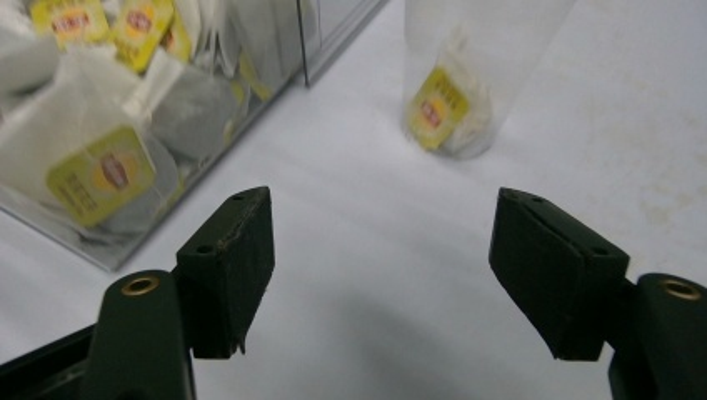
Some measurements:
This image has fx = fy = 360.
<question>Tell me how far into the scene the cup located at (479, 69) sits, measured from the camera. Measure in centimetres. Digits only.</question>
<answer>13.6</answer>
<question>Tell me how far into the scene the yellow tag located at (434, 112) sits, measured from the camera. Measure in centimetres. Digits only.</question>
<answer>16.5</answer>
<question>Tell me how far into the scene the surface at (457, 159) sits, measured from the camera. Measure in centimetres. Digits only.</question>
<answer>18.0</answer>
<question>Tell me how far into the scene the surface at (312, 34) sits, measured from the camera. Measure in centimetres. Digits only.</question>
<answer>18.8</answer>
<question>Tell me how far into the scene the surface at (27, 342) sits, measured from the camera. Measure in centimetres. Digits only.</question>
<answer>13.0</answer>
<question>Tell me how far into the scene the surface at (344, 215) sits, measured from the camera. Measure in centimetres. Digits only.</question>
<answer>16.2</answer>
